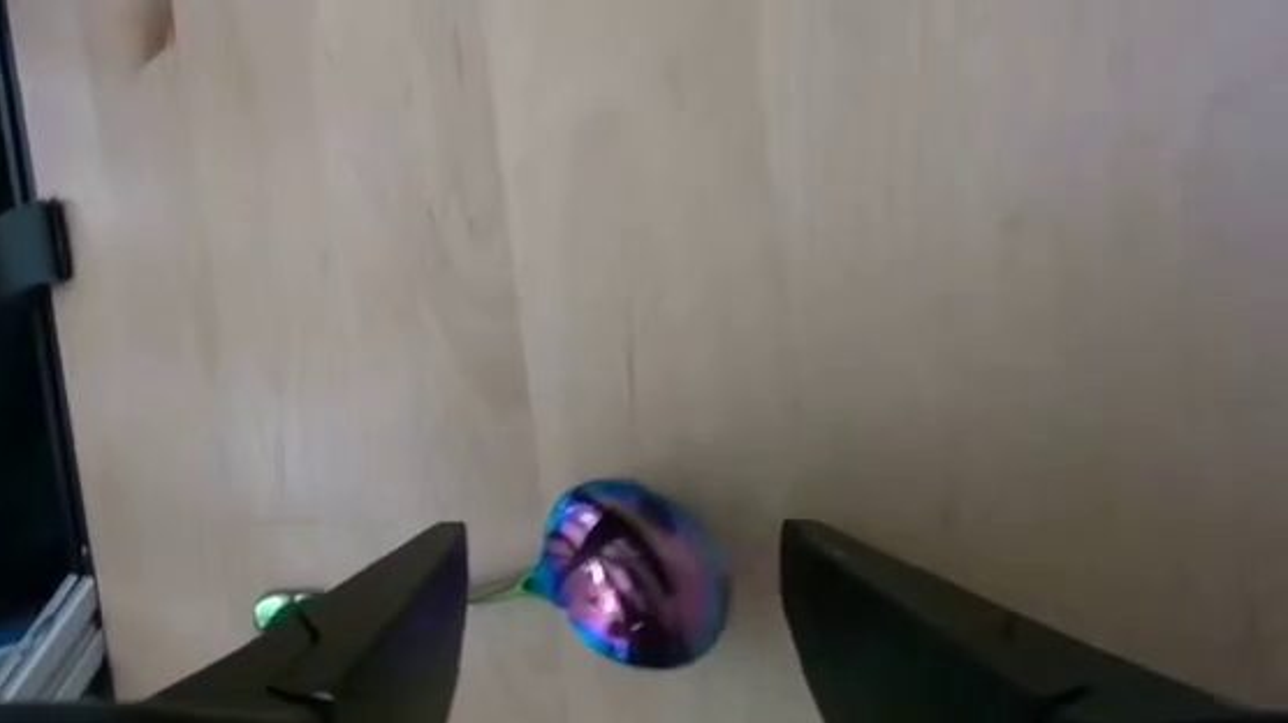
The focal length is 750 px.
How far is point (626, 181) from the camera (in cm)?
11.4
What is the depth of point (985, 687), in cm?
6.4
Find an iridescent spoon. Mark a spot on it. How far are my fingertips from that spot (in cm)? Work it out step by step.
Where the fingertips would meet: at (623, 548), depth ≈ 10.9 cm
Iridescent spoon: at (631, 566), depth ≈ 11.0 cm
Forward = object depth − fingertip depth = 11.0 − 10.9 = 0.1 cm
Right of the fingertips ≈ 0.1 cm
Down from the fingertips ≈ 0.3 cm
Straight-line distance = √(forward² + right² + down²) = √(0.1² + 0.1² + 0.3²) = 0.3 cm
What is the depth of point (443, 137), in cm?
13.4
